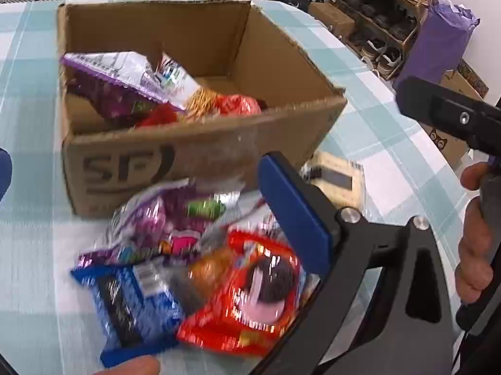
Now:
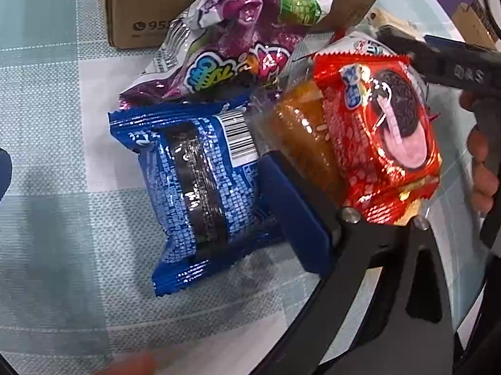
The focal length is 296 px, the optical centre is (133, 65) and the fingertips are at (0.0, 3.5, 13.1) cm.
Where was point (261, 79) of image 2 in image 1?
[174, 253]
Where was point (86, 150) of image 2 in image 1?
[56, 288]
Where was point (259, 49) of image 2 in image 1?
[173, 236]
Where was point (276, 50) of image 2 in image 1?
[188, 235]
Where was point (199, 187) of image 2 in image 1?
[119, 310]
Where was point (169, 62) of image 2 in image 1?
[113, 237]
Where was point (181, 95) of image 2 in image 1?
[116, 263]
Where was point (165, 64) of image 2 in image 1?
[110, 237]
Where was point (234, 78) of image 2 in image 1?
[150, 257]
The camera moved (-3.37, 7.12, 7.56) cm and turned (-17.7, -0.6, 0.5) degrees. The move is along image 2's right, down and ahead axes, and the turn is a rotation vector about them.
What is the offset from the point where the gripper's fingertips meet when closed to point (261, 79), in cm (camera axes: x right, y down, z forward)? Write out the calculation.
Match in image 1: (174, 253)
Lens distortion: large, but it mostly cancels out here
With the camera's turn undone = (174, 253) rotated by (17.7, 0.6, -0.5) degrees = (173, 143)
Shift in x = 173 - 261 = -88 px
Pixels from centre = 173 - 133 = 40 px
Depth = (focal length · move right - pixels from centre · move ahead) / shift = (296 · (-3.37) - 40 · 7.56) / (-88) = (-997.52 - 302.4) / (-88) = -1299.92 / (-88) = 14.8 cm
Right of the camera ≈ 6.9 cm
Down from the camera ≈ 0.7 cm
Offset = (right, down, depth) - fingertips = (6.9, 0.7, 14.8) - (0.0, 3.5, 13.1) = (6.9, -2.8, 1.7) cm
Between the fingers? no
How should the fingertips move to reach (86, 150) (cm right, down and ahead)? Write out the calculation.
Match in image 1: (56, 288)
Lens distortion: too large to triangulate
Depth ≈ 16.0 cm
Right of the camera ≈ -2.6 cm
Down from the camera ≈ 4.8 cm
Offset = (right, down, depth) - fingertips = (-2.6, 4.8, 16.0) - (0.0, 3.5, 13.1) = (-2.6, 1.3, 2.9) cm
Between the fingers? no
